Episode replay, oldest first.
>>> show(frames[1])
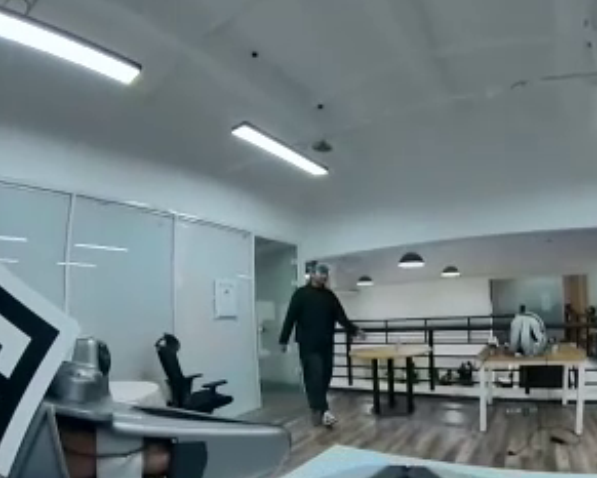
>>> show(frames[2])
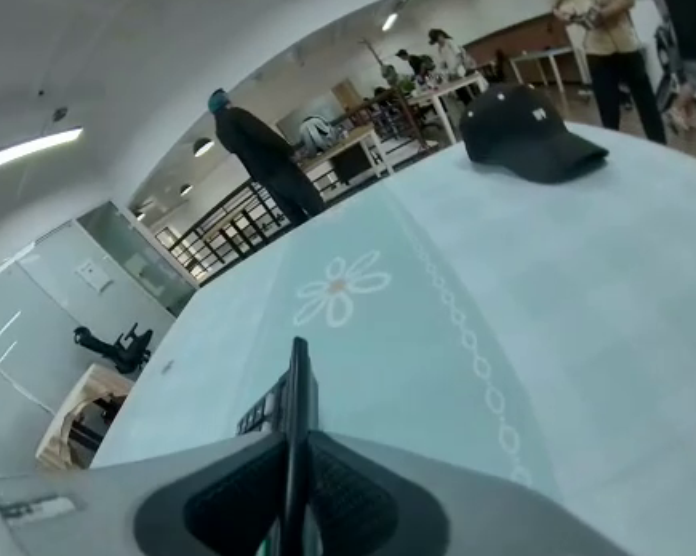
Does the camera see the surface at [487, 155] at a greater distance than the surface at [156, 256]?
No
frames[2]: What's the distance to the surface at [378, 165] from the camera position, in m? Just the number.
3.44
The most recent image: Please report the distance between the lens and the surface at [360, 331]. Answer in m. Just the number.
0.24
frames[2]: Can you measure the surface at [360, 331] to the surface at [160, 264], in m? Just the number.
4.37
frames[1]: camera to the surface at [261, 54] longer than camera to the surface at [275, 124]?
No
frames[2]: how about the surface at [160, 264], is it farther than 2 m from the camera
Yes
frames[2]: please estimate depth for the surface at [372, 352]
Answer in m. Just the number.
0.22
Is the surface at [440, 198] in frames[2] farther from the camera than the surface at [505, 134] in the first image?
No
